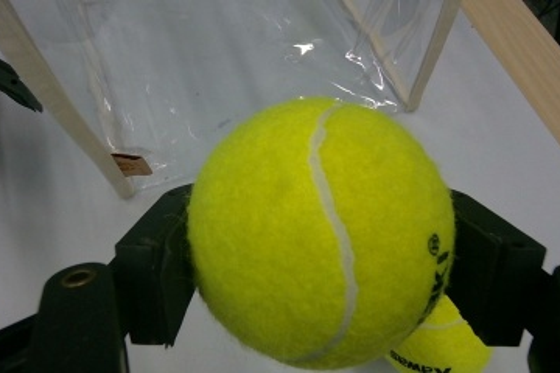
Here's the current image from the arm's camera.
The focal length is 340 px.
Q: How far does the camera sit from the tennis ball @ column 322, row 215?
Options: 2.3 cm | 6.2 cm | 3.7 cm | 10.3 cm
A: 6.2 cm
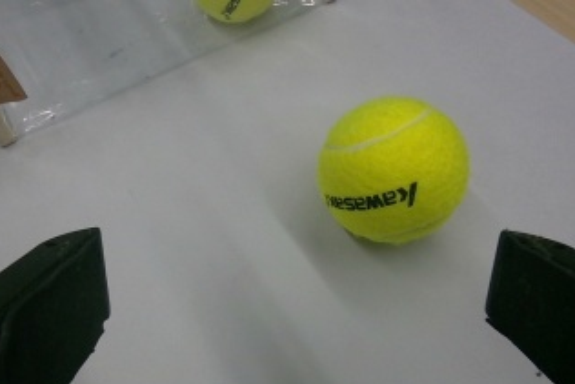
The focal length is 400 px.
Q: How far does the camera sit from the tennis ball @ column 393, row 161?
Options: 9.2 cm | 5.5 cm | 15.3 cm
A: 15.3 cm
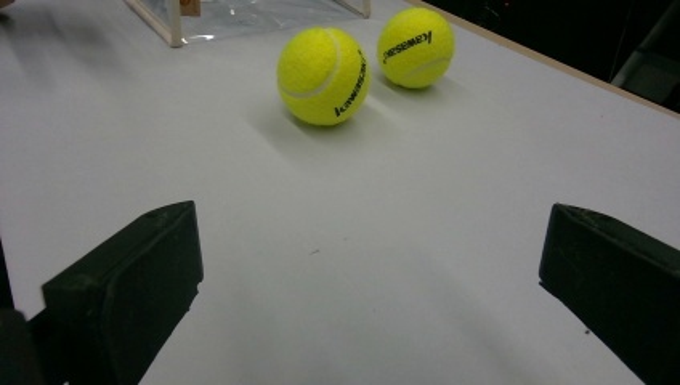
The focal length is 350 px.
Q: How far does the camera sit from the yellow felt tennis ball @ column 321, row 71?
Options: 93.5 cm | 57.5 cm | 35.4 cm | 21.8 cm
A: 21.8 cm
